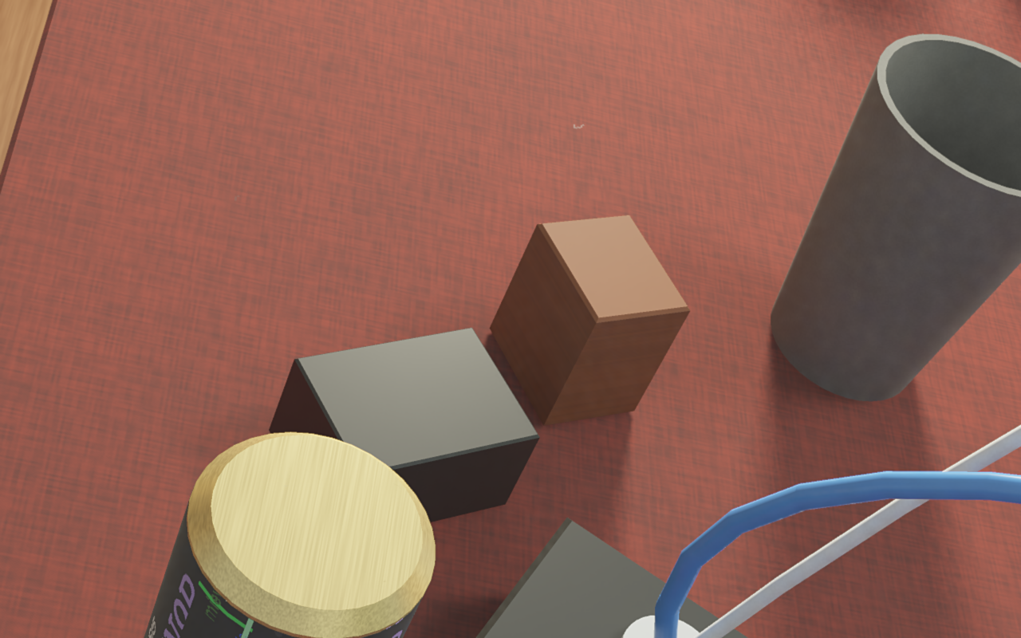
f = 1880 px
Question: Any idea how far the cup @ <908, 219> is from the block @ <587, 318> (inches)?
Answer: 4.5

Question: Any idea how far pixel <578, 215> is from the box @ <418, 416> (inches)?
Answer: 6.6

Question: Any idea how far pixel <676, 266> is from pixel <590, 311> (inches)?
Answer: 4.7

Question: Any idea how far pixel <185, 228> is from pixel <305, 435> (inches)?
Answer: 9.5

